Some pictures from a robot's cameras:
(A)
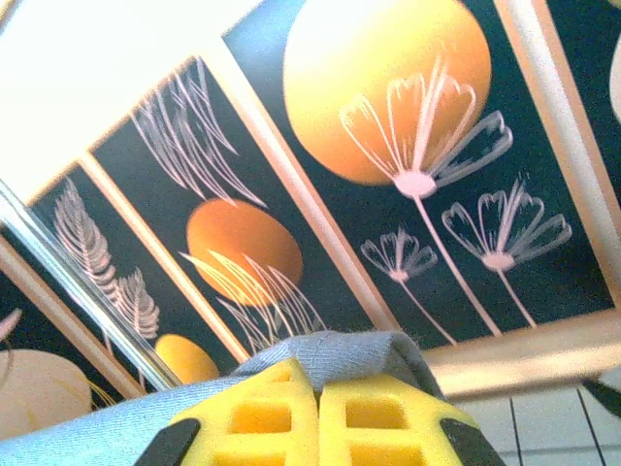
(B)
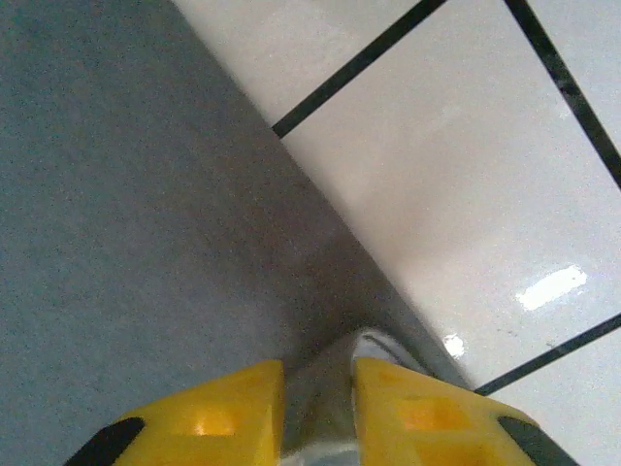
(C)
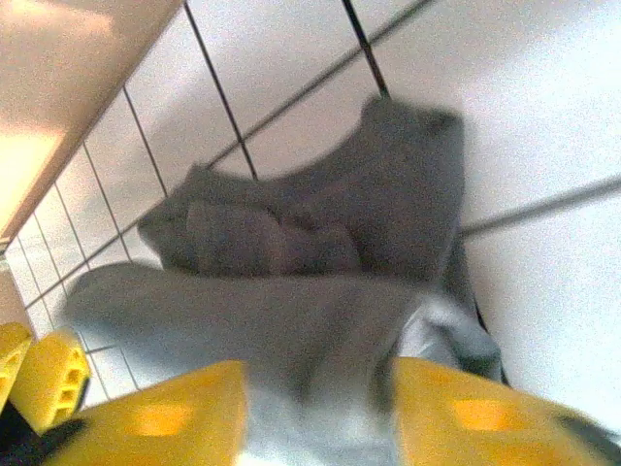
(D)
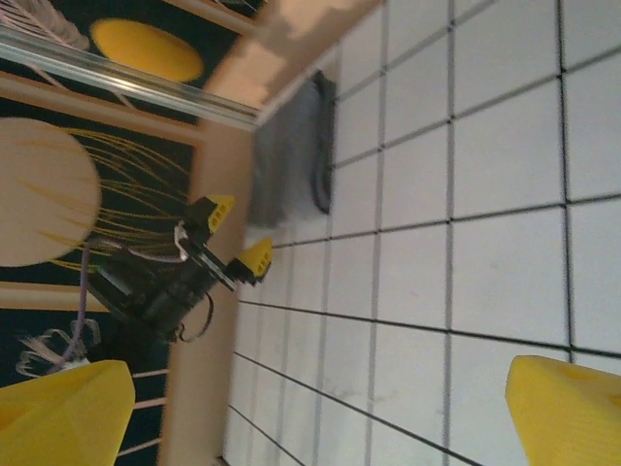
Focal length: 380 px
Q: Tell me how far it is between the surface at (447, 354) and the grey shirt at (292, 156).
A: 0.365 m.
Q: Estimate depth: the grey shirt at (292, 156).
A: 0.581 m.
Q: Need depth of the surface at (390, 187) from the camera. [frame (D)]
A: 0.430 m.
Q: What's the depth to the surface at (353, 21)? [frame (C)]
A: 0.183 m.
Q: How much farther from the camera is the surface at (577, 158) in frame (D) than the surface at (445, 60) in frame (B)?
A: 0.172 m.
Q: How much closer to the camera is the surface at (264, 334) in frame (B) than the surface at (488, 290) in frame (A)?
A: 0.468 m.
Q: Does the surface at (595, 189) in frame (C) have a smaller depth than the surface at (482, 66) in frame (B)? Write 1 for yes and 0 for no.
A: 0
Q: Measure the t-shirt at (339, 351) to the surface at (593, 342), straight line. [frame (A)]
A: 0.664 m.
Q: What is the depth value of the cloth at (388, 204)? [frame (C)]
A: 0.191 m.
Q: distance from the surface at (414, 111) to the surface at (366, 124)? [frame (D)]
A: 0.082 m.
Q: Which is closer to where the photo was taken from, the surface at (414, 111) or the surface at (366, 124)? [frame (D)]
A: The surface at (414, 111).
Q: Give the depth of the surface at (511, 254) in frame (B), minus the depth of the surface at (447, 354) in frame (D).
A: -0.229 m.
